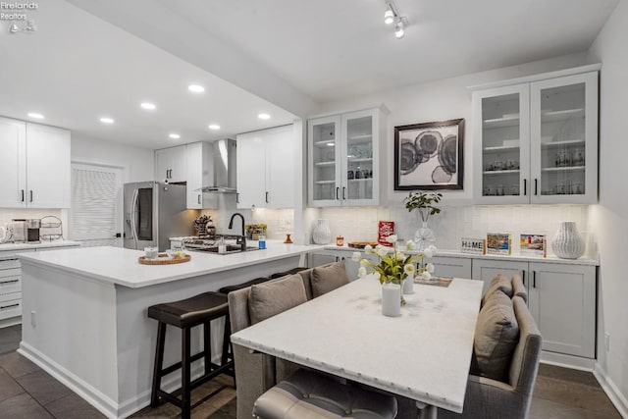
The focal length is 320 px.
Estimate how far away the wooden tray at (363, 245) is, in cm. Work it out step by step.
Endpoints: (347, 244), (378, 244)
Physical span: about 38.7 cm
Apparent span = 378 - 347 = 31 px
Distance = focal length * physical span / apparent span = 320 * 38.7 / 31 = 399.5 cm
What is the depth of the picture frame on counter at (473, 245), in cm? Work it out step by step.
Endpoints: (460, 244), (486, 246)
Physical span: about 26.6 cm
Apparent span = sqrt((486 - 460)^2 + (246 - 244)^2) = 26 px
Distance = focal length * physical span / apparent span = 320 * 26.6 / 26 = 327.4 cm
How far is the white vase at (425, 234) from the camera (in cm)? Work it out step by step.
Endpoints: (423, 221), (423, 249)
Physical span: about 32.5 cm
Apparent span = 249 - 221 = 28 px
Distance = focal length * physical span / apparent span = 320 * 32.5 / 28 = 371.4 cm
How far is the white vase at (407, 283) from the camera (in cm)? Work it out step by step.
Endpoints: (408, 275), (407, 294)
Physical span: about 13.4 cm
Apparent span = sqrt((408 - 407)^2 + (294 - 275)^2) = 19 px
Distance = focal length * physical span / apparent span = 320 * 13.4 / 19 = 225.7 cm
